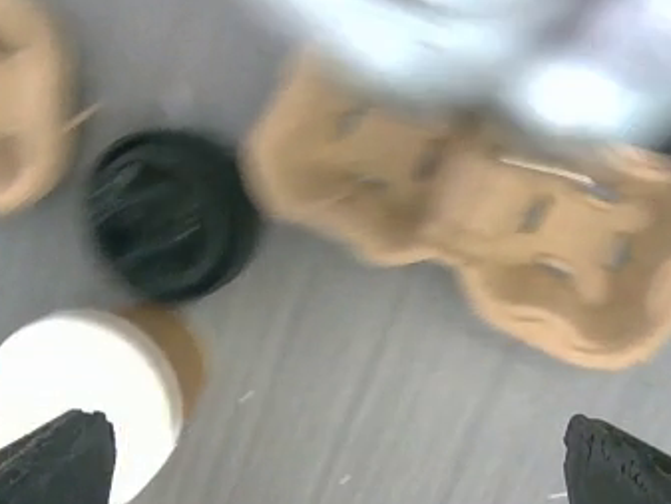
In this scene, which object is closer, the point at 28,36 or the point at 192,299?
the point at 28,36

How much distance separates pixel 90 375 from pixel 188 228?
0.09 metres

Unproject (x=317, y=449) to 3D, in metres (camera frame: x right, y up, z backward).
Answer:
(-0.010, -0.112, -0.435)

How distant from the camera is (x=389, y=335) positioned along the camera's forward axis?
16.43 inches

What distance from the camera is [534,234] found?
395 mm

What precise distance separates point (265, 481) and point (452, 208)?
0.622 feet

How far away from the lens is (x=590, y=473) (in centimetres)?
12.9

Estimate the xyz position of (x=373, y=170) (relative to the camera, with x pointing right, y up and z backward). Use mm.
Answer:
(19, 41, -401)

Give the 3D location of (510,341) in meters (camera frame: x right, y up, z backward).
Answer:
(0.092, -0.047, -0.406)

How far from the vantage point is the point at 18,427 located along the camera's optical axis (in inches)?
13.60

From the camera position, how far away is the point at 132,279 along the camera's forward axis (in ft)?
1.31

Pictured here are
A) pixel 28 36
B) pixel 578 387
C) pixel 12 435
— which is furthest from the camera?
pixel 578 387

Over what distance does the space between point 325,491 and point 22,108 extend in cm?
25.5

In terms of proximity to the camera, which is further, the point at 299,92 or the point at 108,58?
the point at 108,58

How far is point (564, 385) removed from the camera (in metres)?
0.40

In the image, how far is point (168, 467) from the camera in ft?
1.49

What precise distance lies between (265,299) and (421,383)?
96mm

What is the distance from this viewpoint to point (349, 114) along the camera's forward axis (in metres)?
0.40

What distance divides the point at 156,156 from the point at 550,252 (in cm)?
20.0

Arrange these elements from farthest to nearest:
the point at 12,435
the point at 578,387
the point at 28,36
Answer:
the point at 578,387, the point at 28,36, the point at 12,435

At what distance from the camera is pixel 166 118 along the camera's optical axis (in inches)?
16.54

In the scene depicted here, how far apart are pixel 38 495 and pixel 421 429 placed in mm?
330

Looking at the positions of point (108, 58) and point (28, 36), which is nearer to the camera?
point (28, 36)
